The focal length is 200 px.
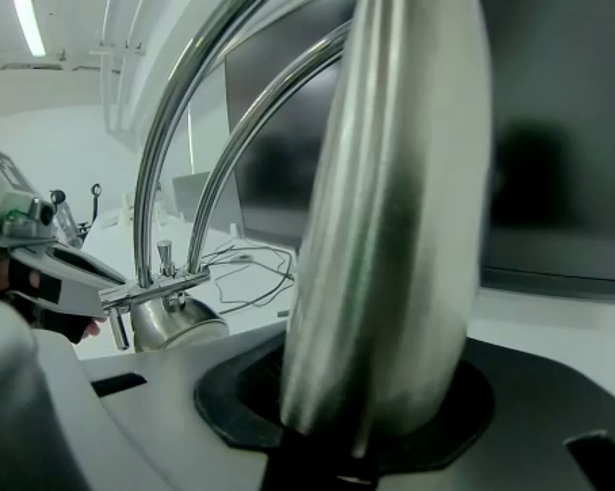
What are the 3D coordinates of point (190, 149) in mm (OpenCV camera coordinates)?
(-1007, -761, 1527)

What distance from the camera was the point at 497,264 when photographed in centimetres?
15.5

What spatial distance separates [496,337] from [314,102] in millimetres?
387

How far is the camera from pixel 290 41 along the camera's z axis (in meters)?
0.196

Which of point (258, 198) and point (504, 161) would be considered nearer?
point (504, 161)

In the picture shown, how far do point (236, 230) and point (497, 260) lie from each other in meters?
0.724

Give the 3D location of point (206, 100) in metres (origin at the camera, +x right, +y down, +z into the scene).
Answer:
(-0.744, -0.963, 1.175)

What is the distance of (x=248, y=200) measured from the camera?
37.6 cm

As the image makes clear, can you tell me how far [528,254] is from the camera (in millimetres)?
130

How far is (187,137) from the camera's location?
5.003ft

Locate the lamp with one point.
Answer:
(386, 180)

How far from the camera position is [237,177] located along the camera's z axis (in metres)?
0.374

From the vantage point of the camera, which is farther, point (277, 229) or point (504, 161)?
point (277, 229)

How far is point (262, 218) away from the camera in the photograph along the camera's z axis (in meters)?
0.368

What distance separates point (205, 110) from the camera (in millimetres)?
1208

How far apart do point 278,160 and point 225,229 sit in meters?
0.575

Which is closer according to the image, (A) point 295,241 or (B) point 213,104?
(A) point 295,241

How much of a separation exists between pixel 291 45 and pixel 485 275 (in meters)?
0.370
